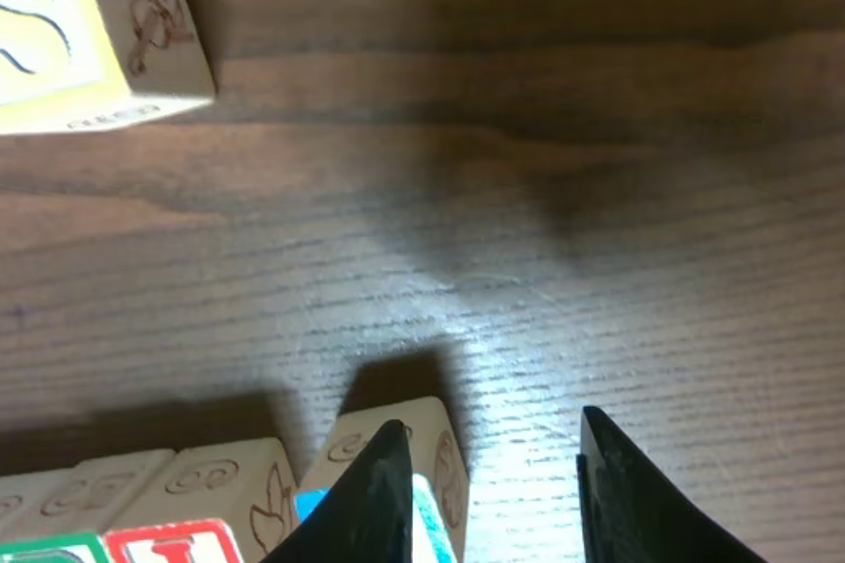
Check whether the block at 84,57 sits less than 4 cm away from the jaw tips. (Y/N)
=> N.
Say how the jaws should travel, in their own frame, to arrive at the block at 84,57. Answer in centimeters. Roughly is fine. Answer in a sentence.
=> It's 7 cm to the left, 7 cm up and 2 cm forward.
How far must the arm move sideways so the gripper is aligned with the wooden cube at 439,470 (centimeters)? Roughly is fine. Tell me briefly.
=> 1 cm to the left or so.
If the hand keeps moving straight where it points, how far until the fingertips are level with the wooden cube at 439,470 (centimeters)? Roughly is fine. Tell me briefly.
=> About 2 cm, forward only.
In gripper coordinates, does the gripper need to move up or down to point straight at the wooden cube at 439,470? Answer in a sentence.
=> Shift down.
